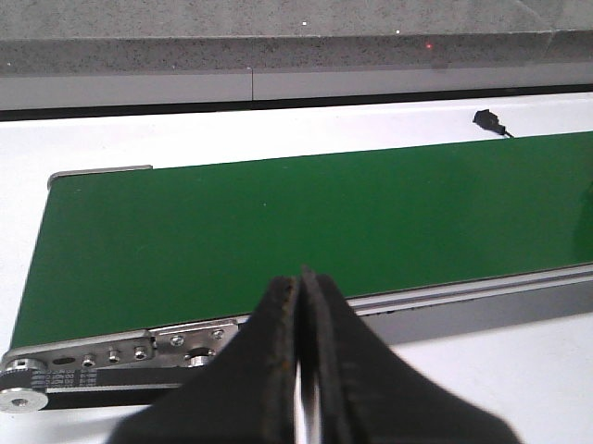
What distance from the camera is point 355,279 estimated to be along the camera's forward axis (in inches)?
12.13

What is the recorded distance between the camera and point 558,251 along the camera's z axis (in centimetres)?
33.7

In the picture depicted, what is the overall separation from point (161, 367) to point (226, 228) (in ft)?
0.345

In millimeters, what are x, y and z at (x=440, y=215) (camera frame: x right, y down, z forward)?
(112, 11, 358)

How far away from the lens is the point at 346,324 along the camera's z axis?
0.093 m

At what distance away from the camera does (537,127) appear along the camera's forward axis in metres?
0.584

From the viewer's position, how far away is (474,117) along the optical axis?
58.8cm

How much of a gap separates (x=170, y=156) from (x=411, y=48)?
1.027ft

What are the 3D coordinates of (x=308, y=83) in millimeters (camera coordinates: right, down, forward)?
(13, -147, 568)

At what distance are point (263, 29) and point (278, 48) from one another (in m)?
0.027

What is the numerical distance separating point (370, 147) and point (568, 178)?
205 millimetres

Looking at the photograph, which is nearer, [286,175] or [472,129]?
[286,175]

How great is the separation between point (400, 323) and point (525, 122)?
0.368 m

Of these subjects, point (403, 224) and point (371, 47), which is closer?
point (403, 224)

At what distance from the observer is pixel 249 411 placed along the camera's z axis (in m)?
0.061

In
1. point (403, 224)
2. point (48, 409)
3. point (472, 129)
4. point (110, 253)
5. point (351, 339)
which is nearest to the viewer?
point (351, 339)

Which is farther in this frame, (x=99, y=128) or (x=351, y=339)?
(x=99, y=128)

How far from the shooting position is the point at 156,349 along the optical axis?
281mm

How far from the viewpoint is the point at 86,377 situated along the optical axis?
10.20 inches

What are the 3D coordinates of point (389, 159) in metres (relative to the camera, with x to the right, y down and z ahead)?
(0.082, -0.038, 0.406)

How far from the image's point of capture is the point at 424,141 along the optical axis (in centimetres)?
54.5

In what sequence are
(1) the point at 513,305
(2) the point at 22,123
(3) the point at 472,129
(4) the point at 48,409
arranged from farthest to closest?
1. (3) the point at 472,129
2. (2) the point at 22,123
3. (1) the point at 513,305
4. (4) the point at 48,409

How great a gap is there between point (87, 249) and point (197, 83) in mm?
285
